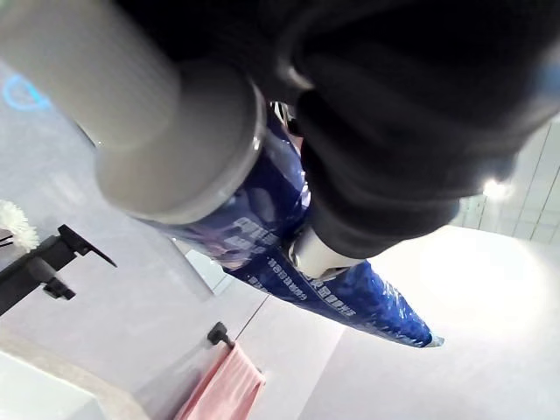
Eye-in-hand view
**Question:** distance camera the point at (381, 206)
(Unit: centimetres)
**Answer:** approx. 6.1 centimetres

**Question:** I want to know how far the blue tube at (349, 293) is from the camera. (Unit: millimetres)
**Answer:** approx. 134 millimetres

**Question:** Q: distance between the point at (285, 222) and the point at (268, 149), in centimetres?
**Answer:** approx. 3.0 centimetres

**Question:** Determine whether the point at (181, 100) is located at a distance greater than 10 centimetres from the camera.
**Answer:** no

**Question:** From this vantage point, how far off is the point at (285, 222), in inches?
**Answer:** approx. 3.8 inches

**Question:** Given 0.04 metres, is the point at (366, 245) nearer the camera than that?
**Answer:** no

